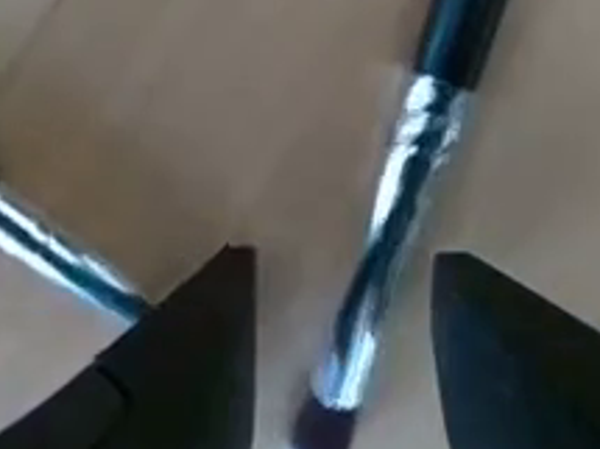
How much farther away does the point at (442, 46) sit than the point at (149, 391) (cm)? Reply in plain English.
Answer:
Roughly 3.0 centimeters.
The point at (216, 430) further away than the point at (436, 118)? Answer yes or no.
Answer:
no
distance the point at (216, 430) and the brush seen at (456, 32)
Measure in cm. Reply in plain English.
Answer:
Straight line: 5.2 centimeters.
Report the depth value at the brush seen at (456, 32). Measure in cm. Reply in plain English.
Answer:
Maybe 10.0 centimeters.
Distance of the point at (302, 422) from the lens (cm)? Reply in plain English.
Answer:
That's 11.7 centimeters.
